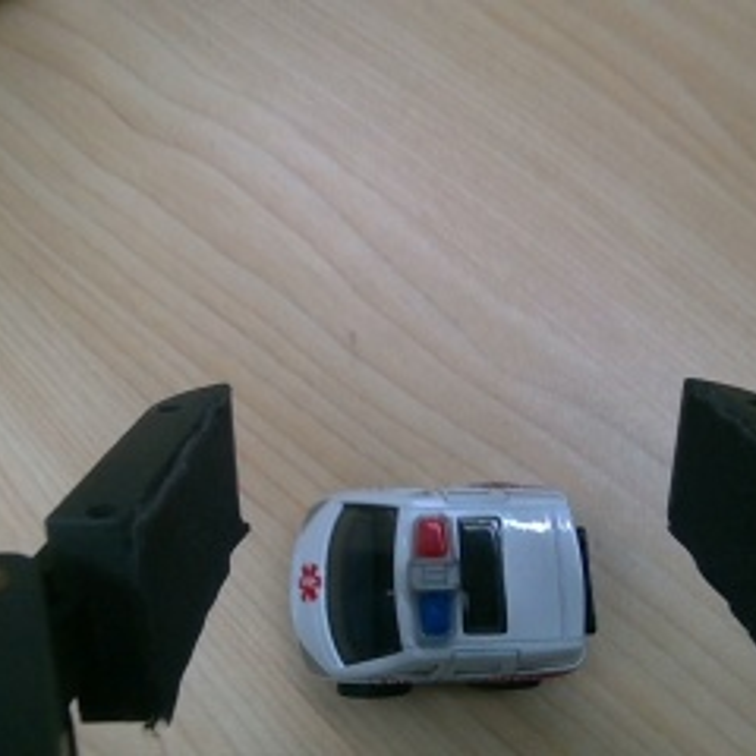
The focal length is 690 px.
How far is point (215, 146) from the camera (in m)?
0.202
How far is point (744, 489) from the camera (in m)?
0.085
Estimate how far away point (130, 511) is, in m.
0.068
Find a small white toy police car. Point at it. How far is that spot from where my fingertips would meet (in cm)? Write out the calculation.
Where the fingertips would meet: pixel (453, 418), depth ≈ 11.2 cm
Small white toy police car: pixel (439, 578), depth ≈ 12.7 cm
Forward = object depth - fingertip depth = 12.7 - 11.2 = 1.5 cm
Right of the fingertips ≈ -0.1 cm
Down from the fingertips ≈ 3.0 cm
Straight-line distance = √(forward² + right² + down²) = √(1.5² + (-0.1)² + 3.0²) = 3.4 cm
